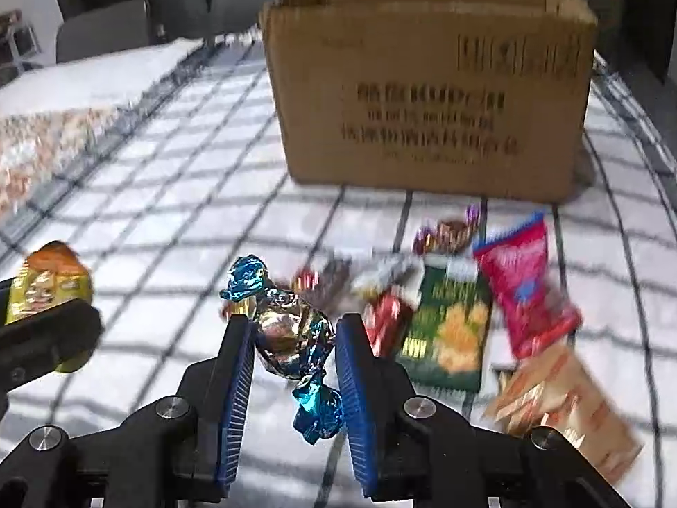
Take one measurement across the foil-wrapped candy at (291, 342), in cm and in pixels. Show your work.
Real span ≈ 2.3 cm
Opposite edges: (261, 360), (329, 322)
Span in the image = √((329 − 261)² + (360 − 322)²) = 78 px
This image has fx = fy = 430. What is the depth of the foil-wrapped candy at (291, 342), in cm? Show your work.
Depth = focal length × real span / span in the image = 430 × 2.3 / 78 = 12.7 cm
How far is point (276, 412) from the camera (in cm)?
21.6
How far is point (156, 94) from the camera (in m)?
0.623
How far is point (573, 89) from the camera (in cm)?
22.9
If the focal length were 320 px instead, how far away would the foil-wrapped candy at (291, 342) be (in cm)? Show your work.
Depth = focal length × real span / span in the image = 320 × 2.3 / 78 = 9.4 cm
